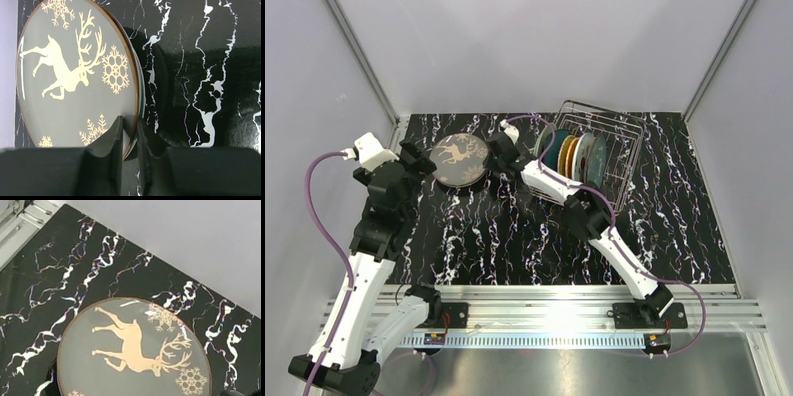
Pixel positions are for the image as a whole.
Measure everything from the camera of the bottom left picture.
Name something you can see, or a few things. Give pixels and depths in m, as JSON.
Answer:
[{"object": "plate", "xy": [135, 373], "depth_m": 0.520}]

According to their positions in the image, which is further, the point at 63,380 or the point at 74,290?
the point at 74,290

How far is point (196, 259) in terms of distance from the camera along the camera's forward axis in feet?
2.309

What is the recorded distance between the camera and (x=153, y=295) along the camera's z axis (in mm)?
668

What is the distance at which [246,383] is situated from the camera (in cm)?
62.3

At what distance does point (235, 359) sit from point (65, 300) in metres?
0.292

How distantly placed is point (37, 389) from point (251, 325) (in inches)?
16.00

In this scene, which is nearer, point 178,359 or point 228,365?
point 178,359

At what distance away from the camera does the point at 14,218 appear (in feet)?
2.252

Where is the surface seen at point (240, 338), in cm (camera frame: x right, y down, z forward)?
(18.9, 7.0, 68.0)

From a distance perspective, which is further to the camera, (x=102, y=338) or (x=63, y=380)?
(x=102, y=338)

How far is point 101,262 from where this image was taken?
671 mm

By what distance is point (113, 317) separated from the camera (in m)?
0.550

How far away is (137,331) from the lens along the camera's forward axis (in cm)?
55.5

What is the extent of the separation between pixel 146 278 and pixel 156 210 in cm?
11.2

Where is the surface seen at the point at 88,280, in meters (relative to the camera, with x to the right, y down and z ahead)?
(-0.067, -0.026, 0.637)

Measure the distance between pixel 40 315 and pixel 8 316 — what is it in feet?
0.150

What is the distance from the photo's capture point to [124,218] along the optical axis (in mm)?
704
